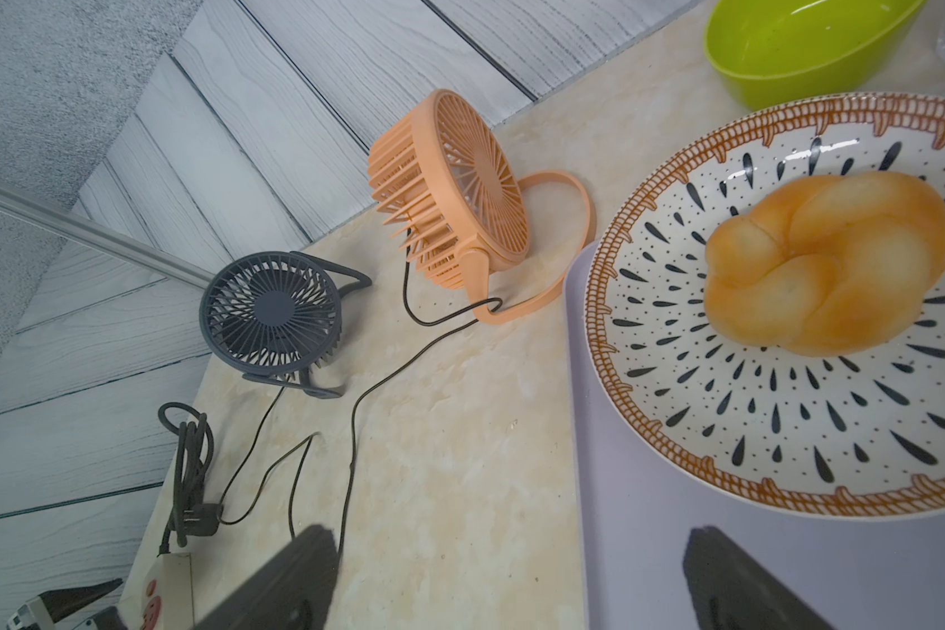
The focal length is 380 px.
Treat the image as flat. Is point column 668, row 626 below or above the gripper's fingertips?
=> below
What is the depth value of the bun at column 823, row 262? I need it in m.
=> 0.169
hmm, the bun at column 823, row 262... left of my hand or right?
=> right
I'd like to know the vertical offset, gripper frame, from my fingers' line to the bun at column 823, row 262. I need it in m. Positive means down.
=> -0.033
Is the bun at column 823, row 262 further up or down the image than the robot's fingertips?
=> up
